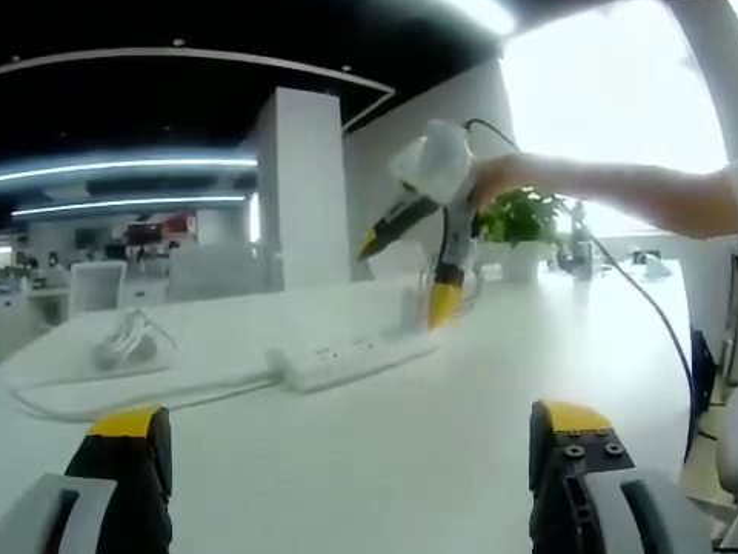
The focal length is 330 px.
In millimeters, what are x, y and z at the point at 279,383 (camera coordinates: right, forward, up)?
(-92, 319, -113)

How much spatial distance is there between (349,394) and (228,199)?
4.942m

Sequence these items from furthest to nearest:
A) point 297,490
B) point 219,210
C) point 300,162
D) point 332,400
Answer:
1. point 219,210
2. point 300,162
3. point 332,400
4. point 297,490

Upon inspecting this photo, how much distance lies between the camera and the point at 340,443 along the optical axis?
20.8 centimetres

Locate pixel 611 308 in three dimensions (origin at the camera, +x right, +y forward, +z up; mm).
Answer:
(459, 488, -65)

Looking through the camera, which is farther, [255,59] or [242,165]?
[242,165]

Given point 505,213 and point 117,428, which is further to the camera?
point 505,213

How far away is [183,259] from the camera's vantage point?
45.66 inches

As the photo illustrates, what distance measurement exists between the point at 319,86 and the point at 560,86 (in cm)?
226.5

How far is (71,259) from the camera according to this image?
3225 millimetres

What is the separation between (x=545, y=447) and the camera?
0.083m

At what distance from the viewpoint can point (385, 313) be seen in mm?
672

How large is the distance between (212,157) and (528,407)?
4.828m

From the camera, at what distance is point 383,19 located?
76.28 inches

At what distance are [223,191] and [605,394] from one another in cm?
509.0

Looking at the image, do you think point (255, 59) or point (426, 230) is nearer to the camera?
point (255, 59)

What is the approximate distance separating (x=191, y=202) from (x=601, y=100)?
5056mm

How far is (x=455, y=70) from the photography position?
8.136 ft

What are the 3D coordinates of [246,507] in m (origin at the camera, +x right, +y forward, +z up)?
(-0.063, 0.136, -0.127)

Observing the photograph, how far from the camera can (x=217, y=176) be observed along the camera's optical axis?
4392 millimetres

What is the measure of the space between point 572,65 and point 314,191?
249.1cm

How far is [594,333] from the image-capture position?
37.7 cm

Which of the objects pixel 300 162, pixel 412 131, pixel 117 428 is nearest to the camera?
pixel 117 428
